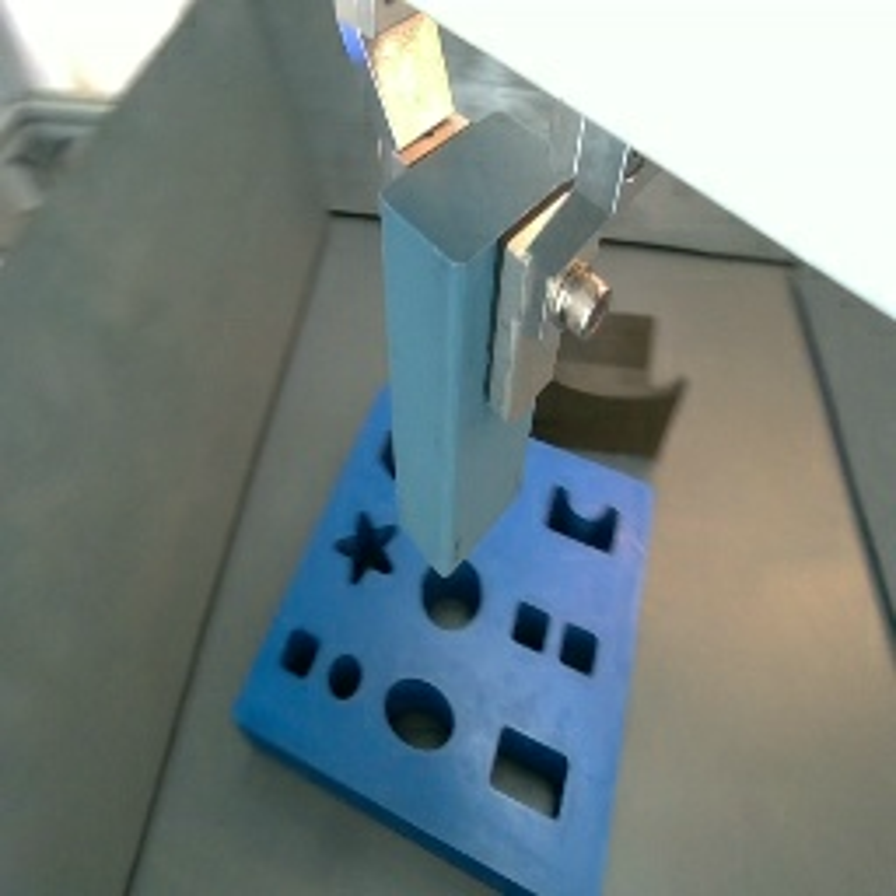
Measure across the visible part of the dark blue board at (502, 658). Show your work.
Actual size ≈ 22.4 cm
Opposite edges: (295, 576), (624, 707)
Apparent size = √((624 - 295)² + (707 - 576)²) = 354 px
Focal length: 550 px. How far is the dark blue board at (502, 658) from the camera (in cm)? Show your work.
Distance from the camera = focal length · actual size / apparent size = 550 · 22.4 / 354 = 34.8 cm
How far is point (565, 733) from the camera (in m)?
0.331
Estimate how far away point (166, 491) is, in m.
0.413
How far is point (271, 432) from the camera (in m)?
0.503
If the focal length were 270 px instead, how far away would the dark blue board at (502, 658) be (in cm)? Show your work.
Distance from the camera = focal length · actual size / apparent size = 270 · 22.4 / 354 = 17.1 cm
